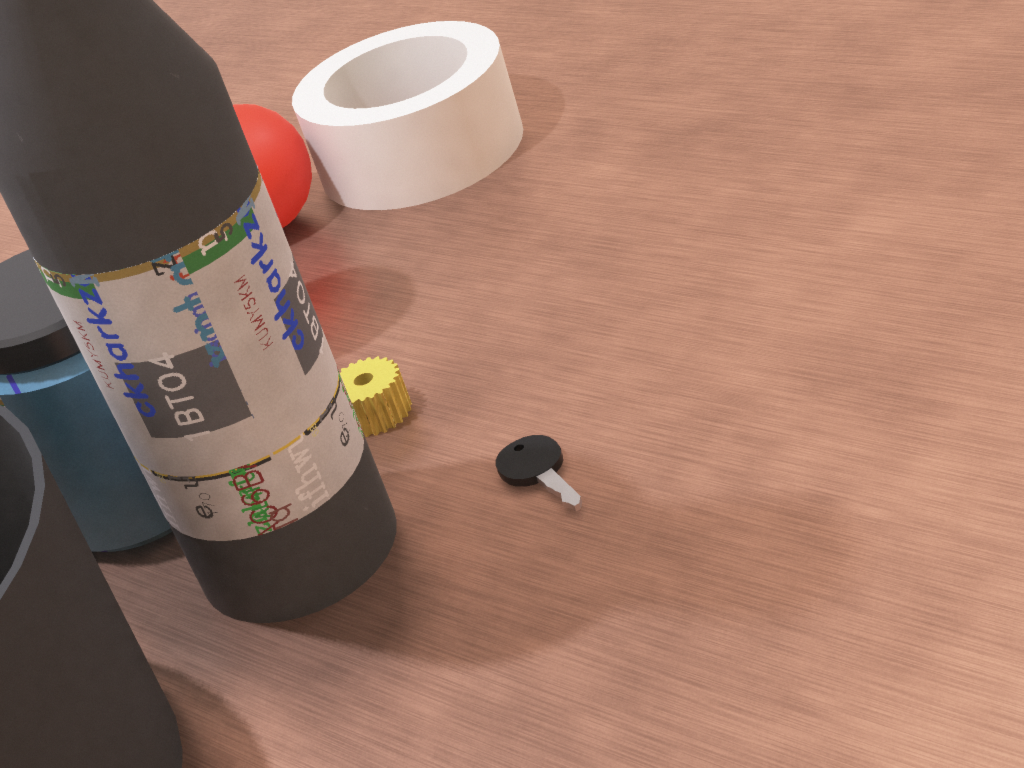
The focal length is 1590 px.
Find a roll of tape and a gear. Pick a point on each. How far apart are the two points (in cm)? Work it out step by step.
Roll of tape: pixel (413, 131), depth ≈ 76.5 cm
Gear: pixel (377, 394), depth ≈ 63.1 cm
Offset in the image plane ≈ 12.5 cm
Depth offset = 76.5 - 63.1 = 13.4 cm
Total distance = √(offset in the image plane² + depth offset²) = √(12.5² + 13.4²) = 18.3 cm
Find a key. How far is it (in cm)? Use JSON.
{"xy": [536, 467], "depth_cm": 59.0}
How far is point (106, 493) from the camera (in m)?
0.597
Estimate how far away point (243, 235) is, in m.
0.494
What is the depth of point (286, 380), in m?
0.519
